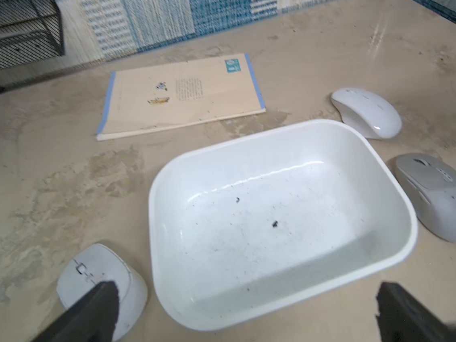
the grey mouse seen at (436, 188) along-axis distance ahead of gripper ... 7.3 inches
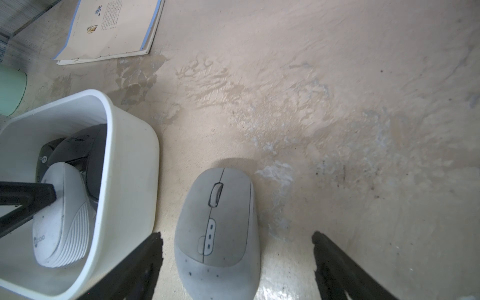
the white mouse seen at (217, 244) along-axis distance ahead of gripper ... 0.6 inches
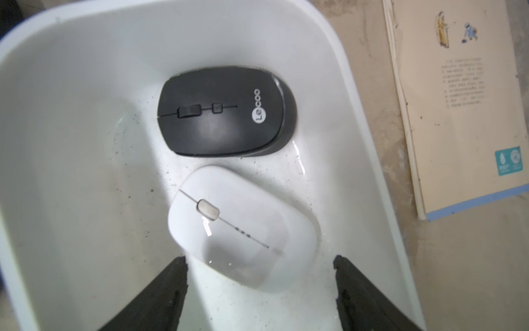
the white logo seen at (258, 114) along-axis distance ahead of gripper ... 2.5 inches
